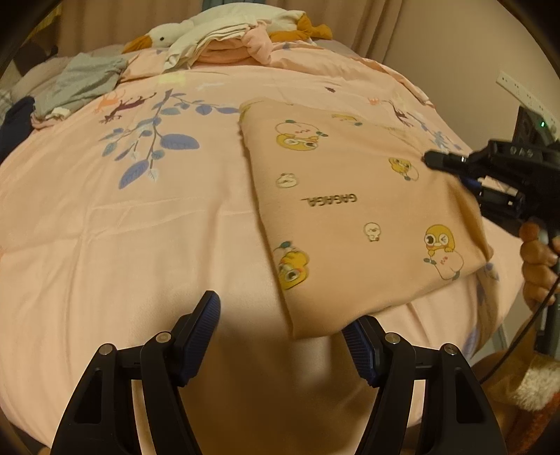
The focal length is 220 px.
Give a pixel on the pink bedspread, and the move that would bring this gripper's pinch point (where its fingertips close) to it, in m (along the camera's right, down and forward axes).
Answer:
(140, 228), offset (-0.102, -0.044, 0.006)

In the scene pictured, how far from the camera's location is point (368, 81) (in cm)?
51.1

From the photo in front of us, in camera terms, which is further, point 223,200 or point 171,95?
point 171,95

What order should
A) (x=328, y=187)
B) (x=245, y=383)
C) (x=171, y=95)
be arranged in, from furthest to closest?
1. (x=171, y=95)
2. (x=328, y=187)
3. (x=245, y=383)

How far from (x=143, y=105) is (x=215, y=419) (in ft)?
1.389

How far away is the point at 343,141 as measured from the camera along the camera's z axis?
17.5 cm

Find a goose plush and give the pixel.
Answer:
(239, 13)

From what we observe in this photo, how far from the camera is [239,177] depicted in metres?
0.177

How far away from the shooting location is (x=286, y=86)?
1.195 feet

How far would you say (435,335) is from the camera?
12.2 cm

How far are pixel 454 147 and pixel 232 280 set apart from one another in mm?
635

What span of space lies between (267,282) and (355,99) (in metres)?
0.471

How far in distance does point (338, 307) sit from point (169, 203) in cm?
14.0

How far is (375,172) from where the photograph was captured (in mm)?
155

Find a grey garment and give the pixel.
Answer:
(84, 82)

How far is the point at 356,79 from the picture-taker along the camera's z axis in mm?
508

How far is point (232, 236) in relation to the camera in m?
0.144

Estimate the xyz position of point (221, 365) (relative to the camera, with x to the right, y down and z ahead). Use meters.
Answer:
(-0.031, 0.066, 0.099)

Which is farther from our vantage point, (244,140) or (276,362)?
(244,140)

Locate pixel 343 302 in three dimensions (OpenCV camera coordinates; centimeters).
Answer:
(3.2, 3.2, 10.4)

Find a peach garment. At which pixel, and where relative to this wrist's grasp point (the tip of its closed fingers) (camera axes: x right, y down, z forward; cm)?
(354, 217), offset (4.8, -5.0, 0.2)
